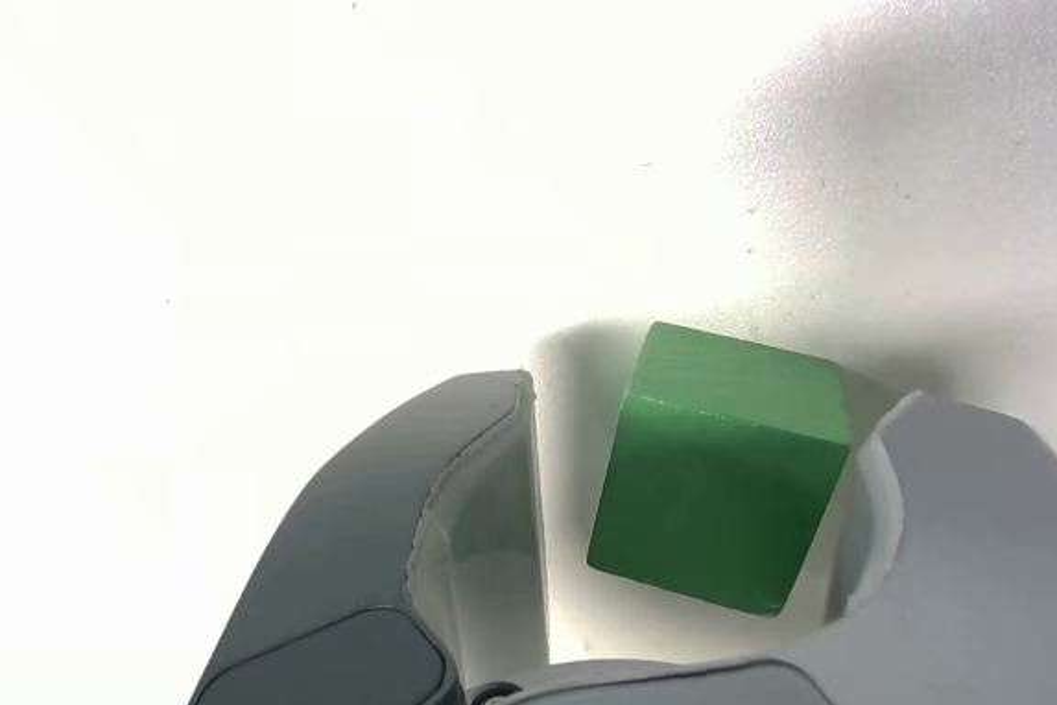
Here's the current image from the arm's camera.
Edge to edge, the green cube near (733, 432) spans four centimetres.
